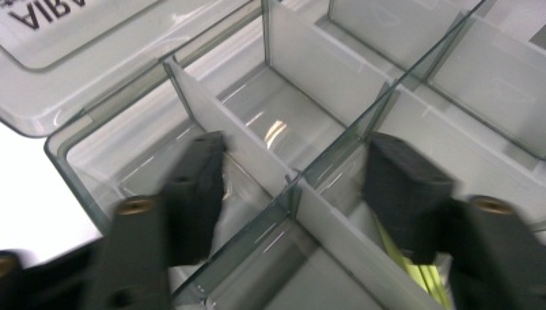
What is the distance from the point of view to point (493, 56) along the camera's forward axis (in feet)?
0.381

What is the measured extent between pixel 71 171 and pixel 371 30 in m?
0.147

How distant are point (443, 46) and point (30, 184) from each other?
0.186 m

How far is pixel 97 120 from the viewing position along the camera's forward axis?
9.5cm

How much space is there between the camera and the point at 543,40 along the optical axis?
13.9 cm

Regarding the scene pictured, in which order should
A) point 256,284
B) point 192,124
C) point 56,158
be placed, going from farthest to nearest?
point 192,124 > point 256,284 > point 56,158

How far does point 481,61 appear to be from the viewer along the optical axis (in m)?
0.121

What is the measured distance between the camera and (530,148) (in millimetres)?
130

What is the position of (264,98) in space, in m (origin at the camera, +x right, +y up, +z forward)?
(-0.004, 0.028, 0.146)

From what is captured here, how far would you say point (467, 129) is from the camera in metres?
0.138

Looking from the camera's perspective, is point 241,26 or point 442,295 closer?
point 442,295

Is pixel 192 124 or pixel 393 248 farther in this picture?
pixel 192 124

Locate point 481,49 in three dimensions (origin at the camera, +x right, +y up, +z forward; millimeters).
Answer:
(85, 43, 118)

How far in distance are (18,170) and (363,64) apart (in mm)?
157

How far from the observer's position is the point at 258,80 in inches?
5.92

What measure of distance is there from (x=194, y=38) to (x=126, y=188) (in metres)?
0.070

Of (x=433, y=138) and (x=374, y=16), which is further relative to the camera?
(x=374, y=16)

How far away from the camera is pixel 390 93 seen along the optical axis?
3.92 inches

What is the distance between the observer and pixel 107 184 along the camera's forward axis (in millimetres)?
129

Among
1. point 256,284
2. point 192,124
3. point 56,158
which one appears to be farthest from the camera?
point 192,124

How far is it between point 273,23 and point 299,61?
19 mm

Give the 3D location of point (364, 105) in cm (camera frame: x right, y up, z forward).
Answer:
(3.7, 2.0, 11.8)
